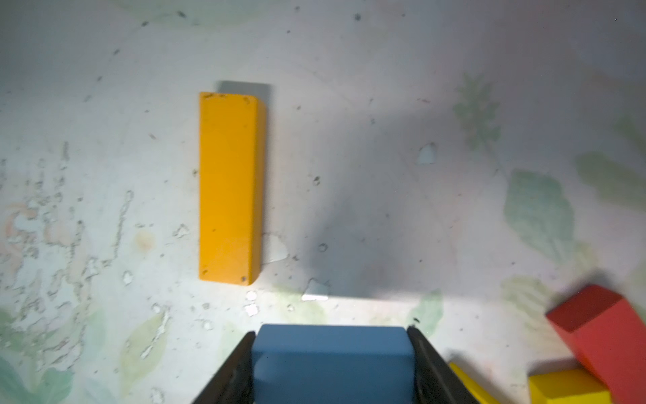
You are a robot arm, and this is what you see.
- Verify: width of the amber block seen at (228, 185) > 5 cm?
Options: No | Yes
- No
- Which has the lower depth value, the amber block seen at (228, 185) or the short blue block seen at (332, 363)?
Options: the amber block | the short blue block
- the short blue block
